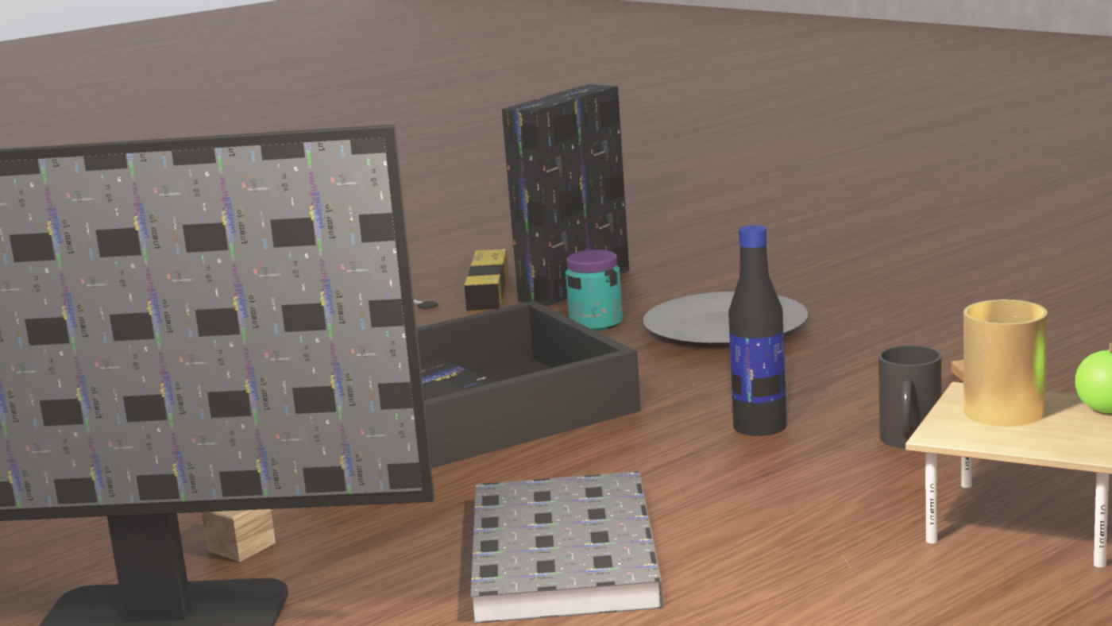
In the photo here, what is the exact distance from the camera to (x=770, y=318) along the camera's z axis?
176.3cm

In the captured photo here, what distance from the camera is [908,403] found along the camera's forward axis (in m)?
1.686

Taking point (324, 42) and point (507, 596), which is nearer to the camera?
point (507, 596)

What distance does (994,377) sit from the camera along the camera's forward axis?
4.912 ft

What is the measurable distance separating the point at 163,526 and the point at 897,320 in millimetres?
1088

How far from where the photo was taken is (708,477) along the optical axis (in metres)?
1.703

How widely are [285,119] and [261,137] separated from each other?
2.677 m

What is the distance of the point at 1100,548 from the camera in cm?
144.6

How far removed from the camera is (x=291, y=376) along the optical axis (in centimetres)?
137.4

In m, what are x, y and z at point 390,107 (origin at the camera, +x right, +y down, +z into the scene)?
(-0.408, -0.506, 3.987)

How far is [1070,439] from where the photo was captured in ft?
4.814

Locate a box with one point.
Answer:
[564,185]

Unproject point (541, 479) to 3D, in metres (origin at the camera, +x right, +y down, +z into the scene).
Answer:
(-0.015, 0.171, 1.664)

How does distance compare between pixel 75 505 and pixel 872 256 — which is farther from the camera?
pixel 872 256

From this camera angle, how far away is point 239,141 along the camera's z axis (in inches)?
51.74

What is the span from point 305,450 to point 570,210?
3.290ft

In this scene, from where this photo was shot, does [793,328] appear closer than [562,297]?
Yes

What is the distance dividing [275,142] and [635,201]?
1.615m
